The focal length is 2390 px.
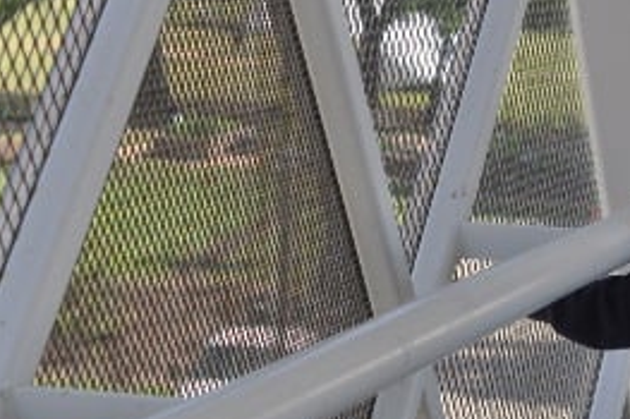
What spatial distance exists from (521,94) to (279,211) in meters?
1.13

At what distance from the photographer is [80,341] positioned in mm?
3076

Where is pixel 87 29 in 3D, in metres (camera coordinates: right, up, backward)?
(-0.28, 0.22, -3.01)

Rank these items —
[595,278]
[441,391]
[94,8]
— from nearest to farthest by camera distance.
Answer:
[94,8]
[595,278]
[441,391]

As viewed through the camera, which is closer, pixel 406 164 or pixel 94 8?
pixel 94 8

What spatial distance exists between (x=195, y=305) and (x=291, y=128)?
411 millimetres

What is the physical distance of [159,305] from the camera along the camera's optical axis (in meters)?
3.32

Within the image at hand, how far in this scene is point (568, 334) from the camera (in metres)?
3.76

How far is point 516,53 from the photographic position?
4.64 meters

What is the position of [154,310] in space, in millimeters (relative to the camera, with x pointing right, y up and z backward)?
(-221, -139, -3302)

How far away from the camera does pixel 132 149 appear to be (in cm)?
320

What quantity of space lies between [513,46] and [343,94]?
754mm

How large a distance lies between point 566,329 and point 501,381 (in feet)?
3.39

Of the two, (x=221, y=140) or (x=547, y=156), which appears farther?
(x=547, y=156)

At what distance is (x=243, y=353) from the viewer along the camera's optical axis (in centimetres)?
362

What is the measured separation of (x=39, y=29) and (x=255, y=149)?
0.77 metres

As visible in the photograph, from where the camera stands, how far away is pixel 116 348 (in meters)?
3.19

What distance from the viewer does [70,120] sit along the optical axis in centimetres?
295

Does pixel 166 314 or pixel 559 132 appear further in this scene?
pixel 559 132

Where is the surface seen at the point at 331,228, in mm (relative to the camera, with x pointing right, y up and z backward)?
(27, -31, -3872)

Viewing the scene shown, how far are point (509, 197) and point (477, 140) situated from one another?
1.54ft

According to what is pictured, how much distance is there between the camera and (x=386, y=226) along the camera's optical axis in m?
3.94

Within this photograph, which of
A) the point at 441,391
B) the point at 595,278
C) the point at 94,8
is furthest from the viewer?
the point at 441,391
